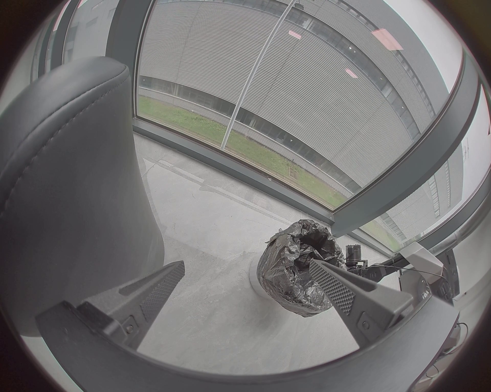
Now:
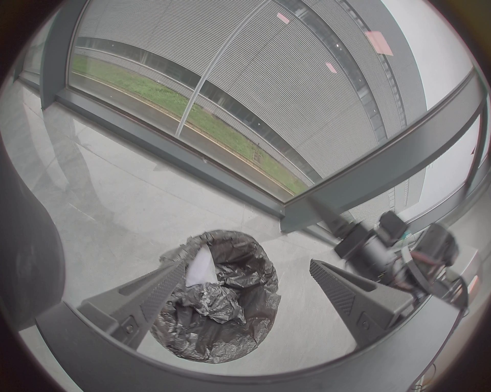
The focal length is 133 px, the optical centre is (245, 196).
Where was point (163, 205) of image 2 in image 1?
[244, 213]
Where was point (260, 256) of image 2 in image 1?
[330, 238]
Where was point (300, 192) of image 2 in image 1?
[345, 200]
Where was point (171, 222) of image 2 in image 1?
[252, 226]
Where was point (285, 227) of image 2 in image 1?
[335, 232]
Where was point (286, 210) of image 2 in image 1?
[335, 217]
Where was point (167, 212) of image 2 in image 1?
[248, 219]
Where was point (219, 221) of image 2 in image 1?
[284, 226]
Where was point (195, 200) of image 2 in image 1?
[265, 210]
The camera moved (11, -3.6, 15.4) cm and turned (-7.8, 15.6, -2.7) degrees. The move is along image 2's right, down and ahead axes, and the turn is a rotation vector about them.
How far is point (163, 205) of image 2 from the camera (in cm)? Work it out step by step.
Same point in image 1: (244, 213)
Lens distortion: too large to triangulate
Depth ≈ 39.7 cm
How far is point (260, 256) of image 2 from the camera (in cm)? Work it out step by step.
Same point in image 1: (330, 238)
Lens distortion: too large to triangulate
Depth ≈ 25.2 cm
